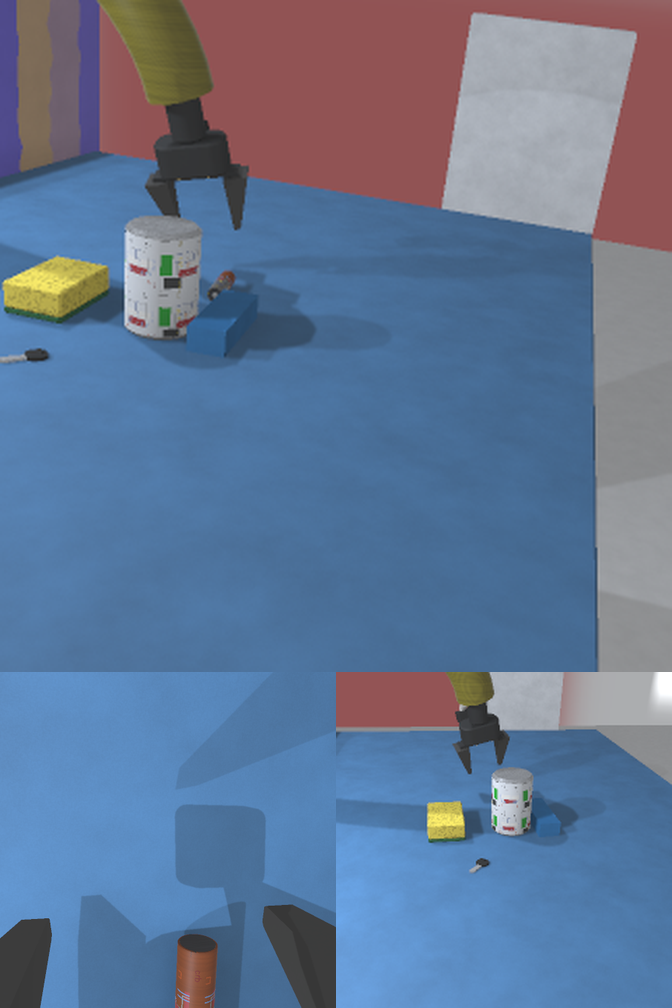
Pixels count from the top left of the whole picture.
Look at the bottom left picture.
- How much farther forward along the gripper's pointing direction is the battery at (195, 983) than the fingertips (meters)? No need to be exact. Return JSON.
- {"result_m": 0.03}
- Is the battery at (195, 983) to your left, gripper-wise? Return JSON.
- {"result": false}
